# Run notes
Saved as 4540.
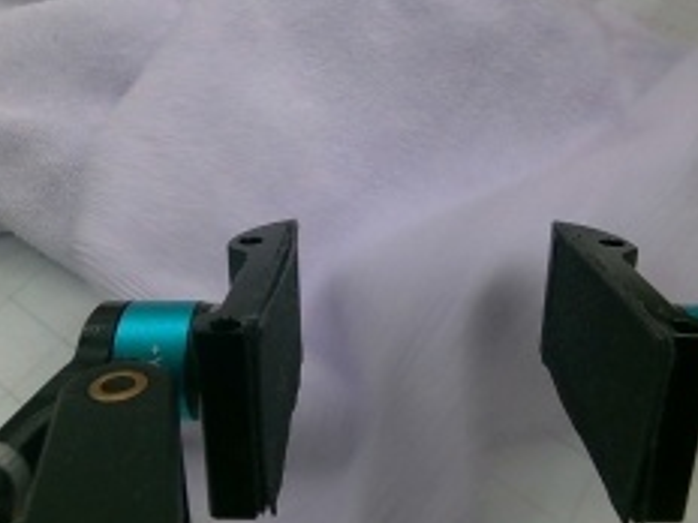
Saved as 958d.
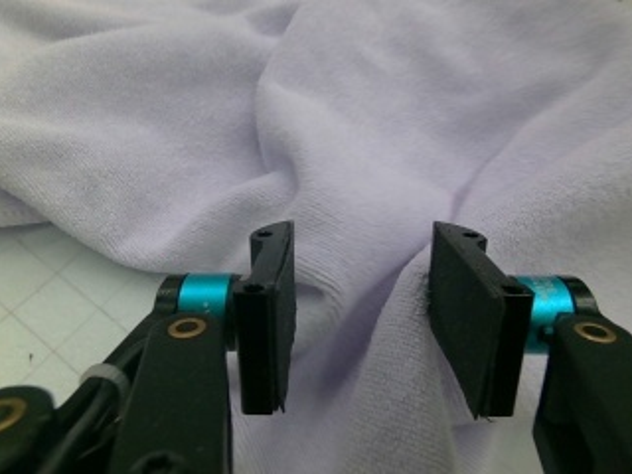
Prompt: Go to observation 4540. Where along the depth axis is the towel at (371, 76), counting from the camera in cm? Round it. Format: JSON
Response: {"value_cm": 23}

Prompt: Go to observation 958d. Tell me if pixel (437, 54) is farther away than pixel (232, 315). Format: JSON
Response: {"value": true}

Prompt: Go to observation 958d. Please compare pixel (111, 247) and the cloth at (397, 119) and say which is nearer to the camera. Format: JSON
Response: {"value": "pixel (111, 247)"}

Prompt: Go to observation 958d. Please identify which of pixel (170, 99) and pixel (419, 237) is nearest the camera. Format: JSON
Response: {"value": "pixel (419, 237)"}

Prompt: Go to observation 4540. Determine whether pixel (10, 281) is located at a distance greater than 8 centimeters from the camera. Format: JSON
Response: {"value": true}

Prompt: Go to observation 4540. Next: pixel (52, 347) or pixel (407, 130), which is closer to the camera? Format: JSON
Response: {"value": "pixel (52, 347)"}

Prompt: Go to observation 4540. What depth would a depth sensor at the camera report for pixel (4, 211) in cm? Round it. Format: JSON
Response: {"value_cm": 19}

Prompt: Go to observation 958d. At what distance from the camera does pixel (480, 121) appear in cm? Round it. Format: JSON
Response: {"value_cm": 19}

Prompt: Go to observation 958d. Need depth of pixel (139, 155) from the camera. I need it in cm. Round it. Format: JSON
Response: {"value_cm": 17}

